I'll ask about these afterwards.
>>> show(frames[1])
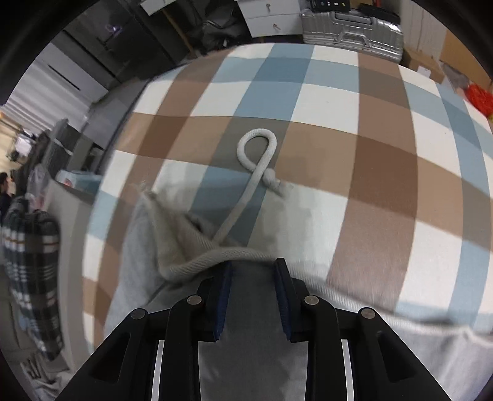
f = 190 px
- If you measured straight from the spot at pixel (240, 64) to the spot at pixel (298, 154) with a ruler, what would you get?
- 16.0 cm
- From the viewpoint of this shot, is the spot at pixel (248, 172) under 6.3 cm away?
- nope
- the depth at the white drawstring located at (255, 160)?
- 15.2 cm
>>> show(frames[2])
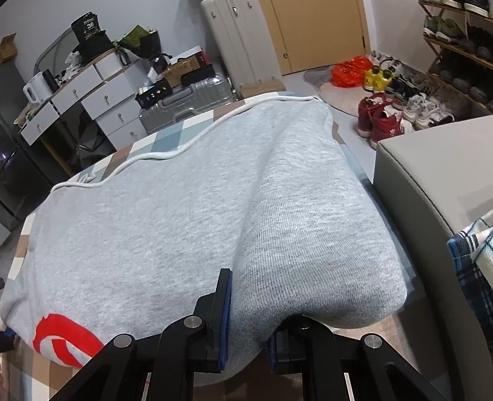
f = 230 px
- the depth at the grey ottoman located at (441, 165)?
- 13.1 cm
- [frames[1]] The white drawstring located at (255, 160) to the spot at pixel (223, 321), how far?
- 12.0 cm
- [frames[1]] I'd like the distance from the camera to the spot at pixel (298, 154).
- 14.3 cm
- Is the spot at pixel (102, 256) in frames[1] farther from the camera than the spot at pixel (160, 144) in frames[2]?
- nope
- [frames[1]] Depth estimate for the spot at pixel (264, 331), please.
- 10.6 cm
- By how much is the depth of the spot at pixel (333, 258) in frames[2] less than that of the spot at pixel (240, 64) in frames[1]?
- 10.7 cm
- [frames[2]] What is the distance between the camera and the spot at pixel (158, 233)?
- 20.2 cm
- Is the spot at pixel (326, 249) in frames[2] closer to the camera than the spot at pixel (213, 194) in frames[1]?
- yep
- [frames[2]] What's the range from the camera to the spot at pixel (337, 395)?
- 4.0 cm
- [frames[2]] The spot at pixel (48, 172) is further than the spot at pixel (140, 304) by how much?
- 108.0 cm
